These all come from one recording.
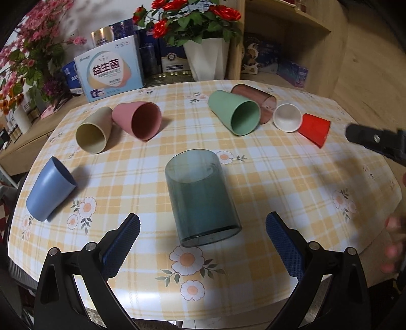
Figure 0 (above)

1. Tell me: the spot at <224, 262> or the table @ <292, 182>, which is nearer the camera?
The spot at <224, 262>.
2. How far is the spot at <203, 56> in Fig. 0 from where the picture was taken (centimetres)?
Approximately 42.0 centimetres.
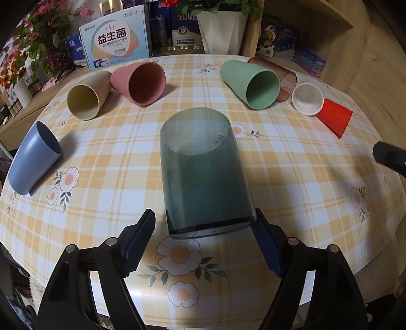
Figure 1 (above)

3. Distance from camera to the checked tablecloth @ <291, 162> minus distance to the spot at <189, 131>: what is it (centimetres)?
Approximately 7.2 centimetres.
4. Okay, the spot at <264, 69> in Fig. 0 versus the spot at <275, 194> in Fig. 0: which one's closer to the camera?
The spot at <275, 194> in Fig. 0.
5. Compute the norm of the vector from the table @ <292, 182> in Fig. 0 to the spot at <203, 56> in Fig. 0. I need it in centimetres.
Approximately 46.4 centimetres.
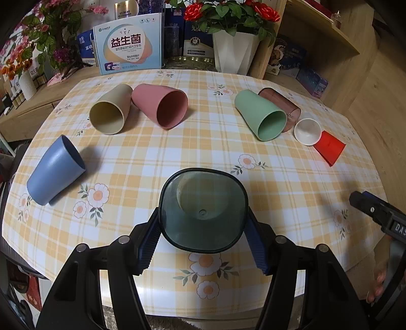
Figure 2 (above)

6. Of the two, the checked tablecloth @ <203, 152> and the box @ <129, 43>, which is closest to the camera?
The checked tablecloth.
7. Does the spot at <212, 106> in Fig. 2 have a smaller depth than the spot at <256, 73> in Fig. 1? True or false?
False.
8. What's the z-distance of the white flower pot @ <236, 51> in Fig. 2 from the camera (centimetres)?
Approximately 38.8 centimetres.
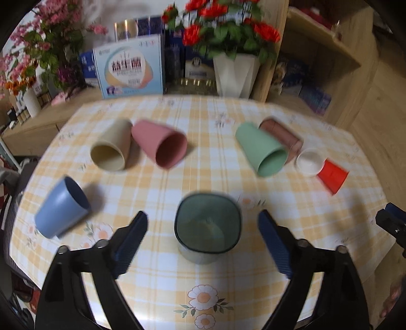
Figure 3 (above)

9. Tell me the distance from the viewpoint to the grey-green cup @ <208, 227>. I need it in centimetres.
Approximately 21.9 centimetres.
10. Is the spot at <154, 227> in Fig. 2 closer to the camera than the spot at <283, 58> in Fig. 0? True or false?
True.
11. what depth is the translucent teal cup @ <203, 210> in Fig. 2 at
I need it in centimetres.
Approximately 9.4 centimetres.
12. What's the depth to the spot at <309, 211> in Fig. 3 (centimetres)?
Approximately 23.9 centimetres.
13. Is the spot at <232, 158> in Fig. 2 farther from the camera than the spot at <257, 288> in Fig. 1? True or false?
True.
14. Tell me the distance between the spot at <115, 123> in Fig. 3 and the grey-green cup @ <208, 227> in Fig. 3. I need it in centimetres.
Approximately 26.1 centimetres.
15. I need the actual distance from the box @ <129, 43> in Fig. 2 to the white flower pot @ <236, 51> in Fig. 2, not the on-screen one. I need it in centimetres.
Approximately 38.2 centimetres.
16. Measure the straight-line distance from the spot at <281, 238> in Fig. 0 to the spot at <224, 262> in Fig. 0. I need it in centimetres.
Approximately 9.8 centimetres.
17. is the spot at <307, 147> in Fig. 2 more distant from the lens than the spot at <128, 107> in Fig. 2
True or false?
True.
